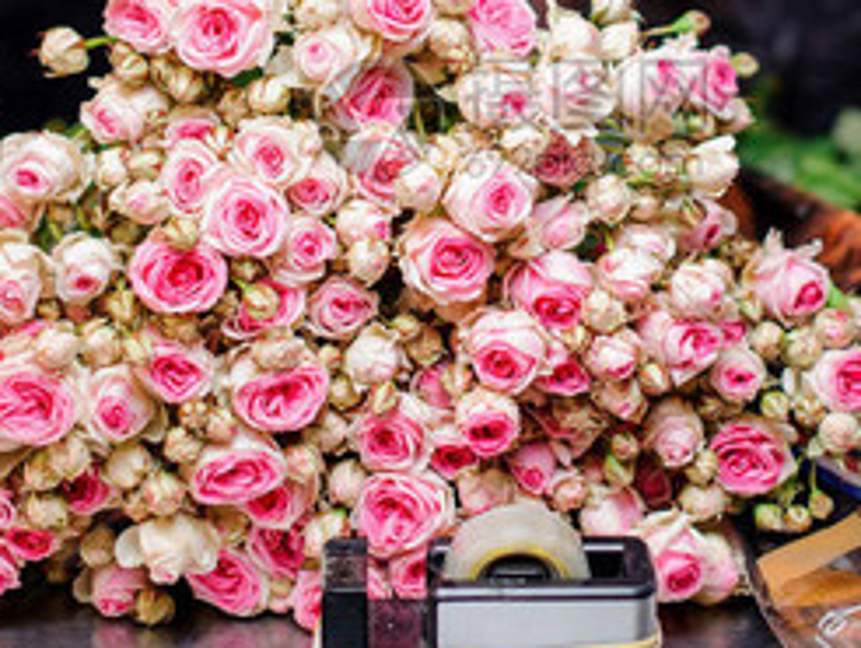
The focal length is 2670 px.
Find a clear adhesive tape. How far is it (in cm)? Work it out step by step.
Location: (516, 544)
Endpoints: (449, 544), (579, 541)
Span in pixels = sqrt((579 - 449)^2 + (544 - 541)^2) = 130 px
Actual span ≈ 5.1 cm
Distance = focal length * actual span / span in pixels = 2670 * 5.1 / 130 = 104.7 cm
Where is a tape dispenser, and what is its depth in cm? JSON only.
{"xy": [495, 632], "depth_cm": 103.3}
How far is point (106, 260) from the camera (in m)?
1.054
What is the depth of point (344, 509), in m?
1.093
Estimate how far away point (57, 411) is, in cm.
103.7
